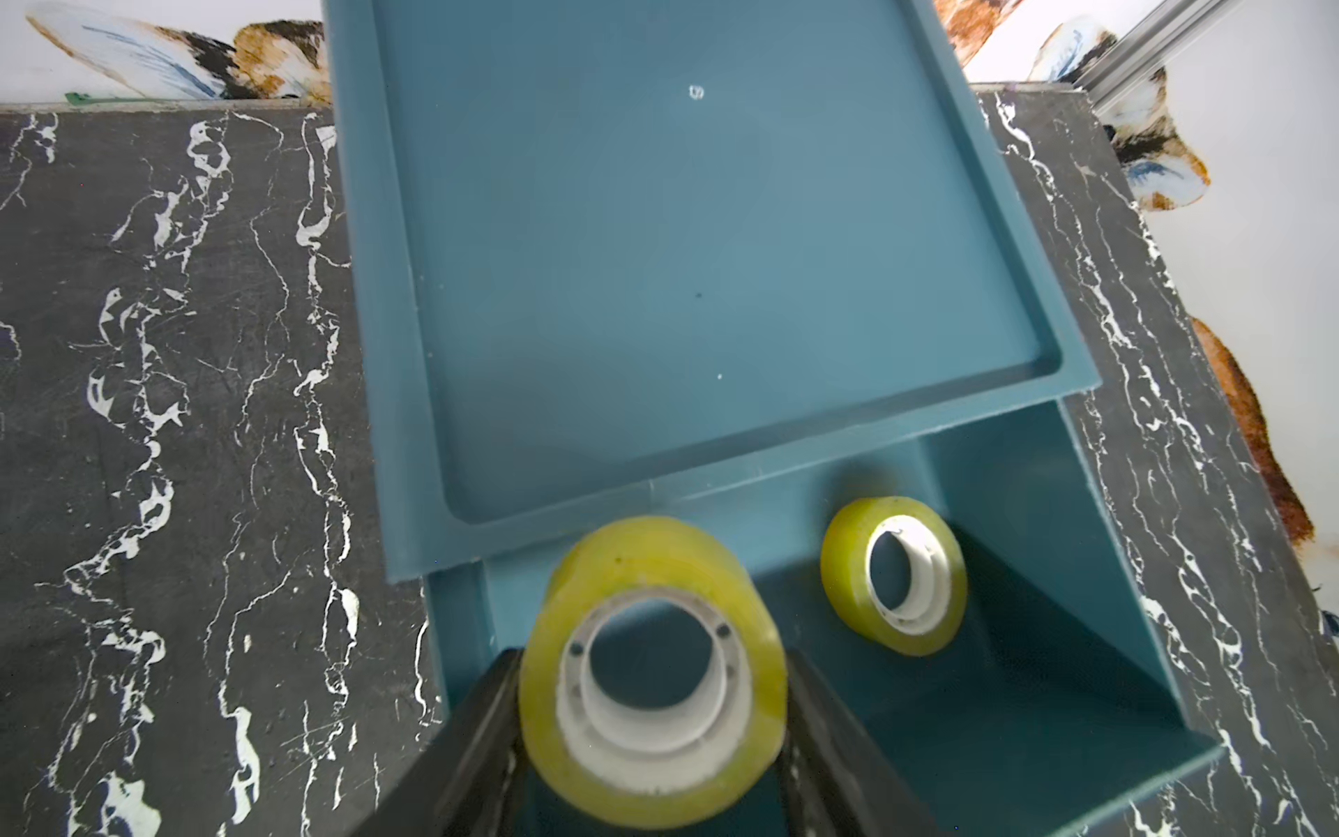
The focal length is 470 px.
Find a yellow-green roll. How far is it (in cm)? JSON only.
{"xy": [651, 549], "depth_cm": 8.5}
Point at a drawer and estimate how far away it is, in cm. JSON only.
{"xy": [1087, 549], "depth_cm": 14.1}
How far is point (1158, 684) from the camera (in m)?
0.130
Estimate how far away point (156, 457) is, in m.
0.278
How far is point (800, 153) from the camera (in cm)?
13.4
